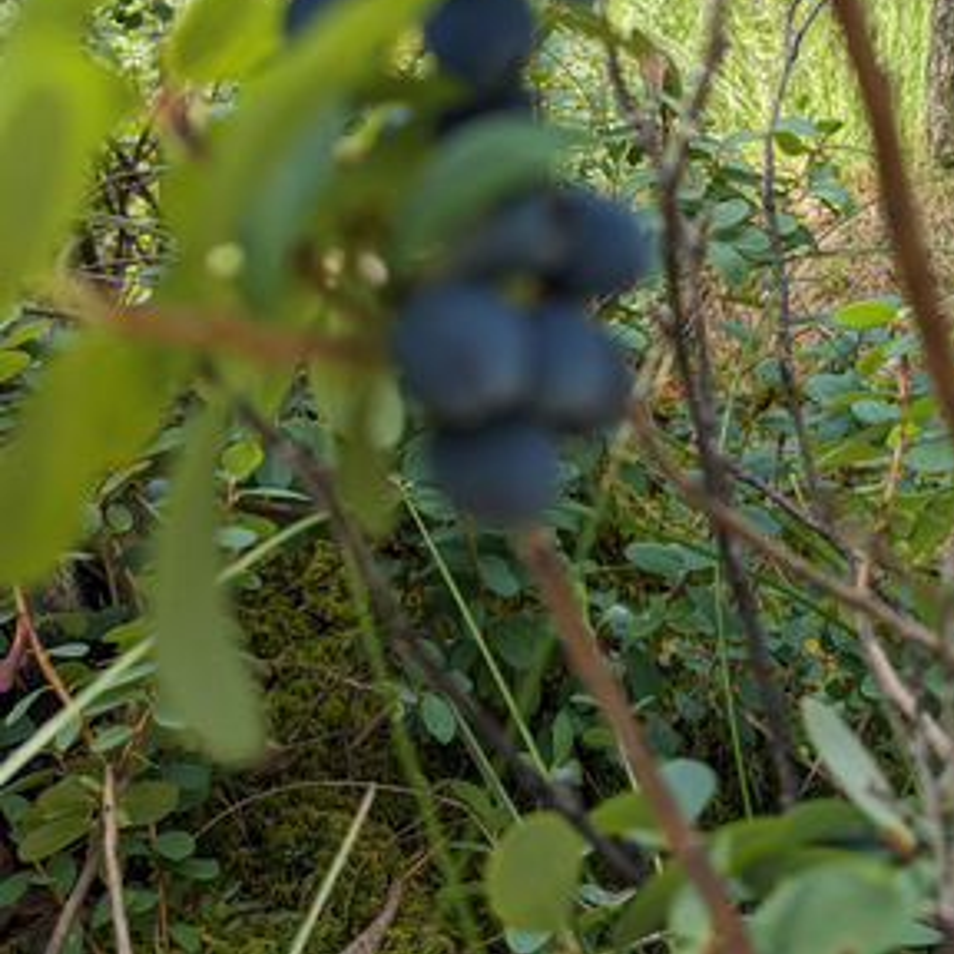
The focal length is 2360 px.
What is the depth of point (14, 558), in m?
0.181
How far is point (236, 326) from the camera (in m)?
0.183
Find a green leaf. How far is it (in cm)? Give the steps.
Position in the image: (200, 607)
Endpoints: (197, 415), (216, 760)
Span in pixels = √((216 - 197)² + (760 - 415)²) = 346 px
Real span ≈ 2.7 cm
Distance from the camera = focal length · real span / span in pixels = 2360 · 2.7 / 346 = 18.4 cm
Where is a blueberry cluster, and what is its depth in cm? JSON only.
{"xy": [528, 250], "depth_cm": 18.4}
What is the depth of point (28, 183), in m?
0.178
